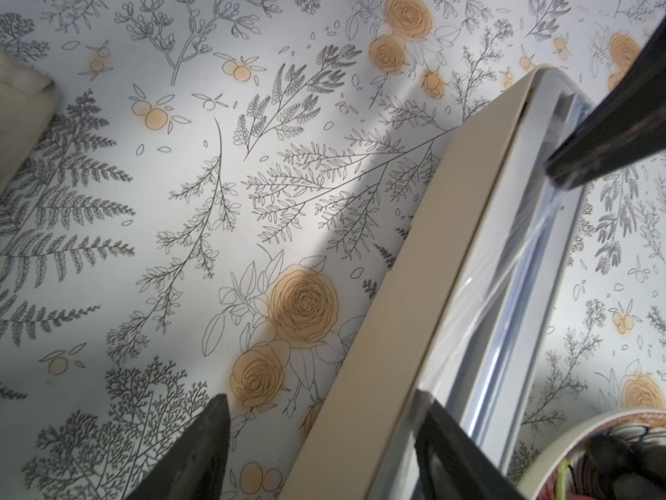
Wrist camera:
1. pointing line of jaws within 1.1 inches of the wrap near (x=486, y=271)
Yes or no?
No
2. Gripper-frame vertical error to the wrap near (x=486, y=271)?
Up 1.1 inches
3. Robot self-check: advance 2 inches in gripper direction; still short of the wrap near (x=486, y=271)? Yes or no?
No
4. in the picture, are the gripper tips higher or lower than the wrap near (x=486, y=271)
Lower
